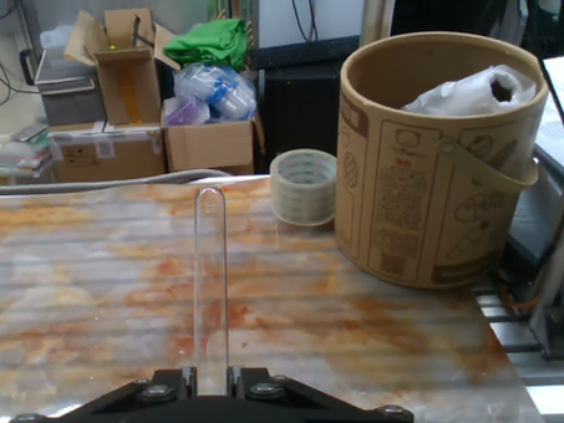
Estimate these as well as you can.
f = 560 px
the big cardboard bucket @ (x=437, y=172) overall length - 28 centimetres
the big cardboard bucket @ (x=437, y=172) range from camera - 53 centimetres
